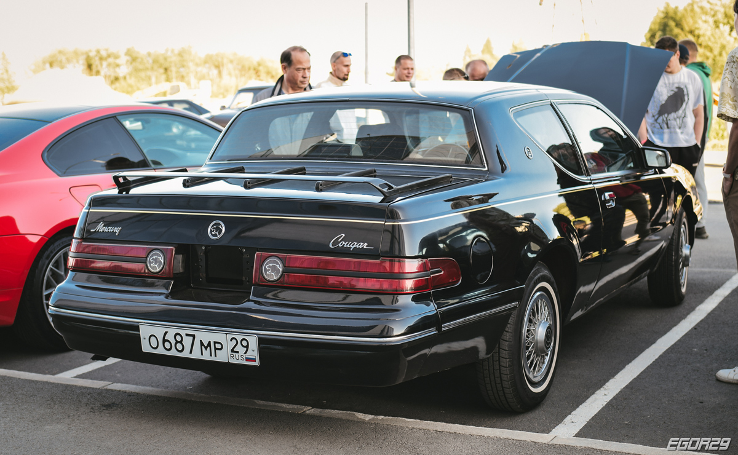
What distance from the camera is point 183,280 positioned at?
3303 millimetres

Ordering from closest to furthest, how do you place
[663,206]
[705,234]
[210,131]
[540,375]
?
[540,375], [663,206], [210,131], [705,234]

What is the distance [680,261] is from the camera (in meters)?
5.79

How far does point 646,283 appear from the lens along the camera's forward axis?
6.83 m

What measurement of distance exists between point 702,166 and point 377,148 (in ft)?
21.8

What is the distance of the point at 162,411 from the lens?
3.77m

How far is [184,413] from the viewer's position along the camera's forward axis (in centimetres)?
374

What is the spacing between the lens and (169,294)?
128 inches

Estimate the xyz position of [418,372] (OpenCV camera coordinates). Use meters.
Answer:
(0.19, 0.57, 3.04)

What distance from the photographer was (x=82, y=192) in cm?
500

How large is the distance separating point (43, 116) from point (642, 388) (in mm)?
4231

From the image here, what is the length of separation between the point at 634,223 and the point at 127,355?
3125mm

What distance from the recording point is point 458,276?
312 centimetres

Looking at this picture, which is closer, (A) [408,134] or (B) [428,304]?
(B) [428,304]

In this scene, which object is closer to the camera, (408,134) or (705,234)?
(408,134)

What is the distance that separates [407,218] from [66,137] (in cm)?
315

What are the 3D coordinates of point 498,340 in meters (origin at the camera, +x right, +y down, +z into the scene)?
(0.57, 0.49, 3.39)

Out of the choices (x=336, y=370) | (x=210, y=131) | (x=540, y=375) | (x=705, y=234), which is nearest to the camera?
(x=336, y=370)

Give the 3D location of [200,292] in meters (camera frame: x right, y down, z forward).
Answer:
(-0.71, 0.27, 3.25)

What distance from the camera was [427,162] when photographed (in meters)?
3.81

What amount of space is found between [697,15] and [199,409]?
47500 millimetres

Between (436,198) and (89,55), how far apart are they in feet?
272

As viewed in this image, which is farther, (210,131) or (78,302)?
(210,131)
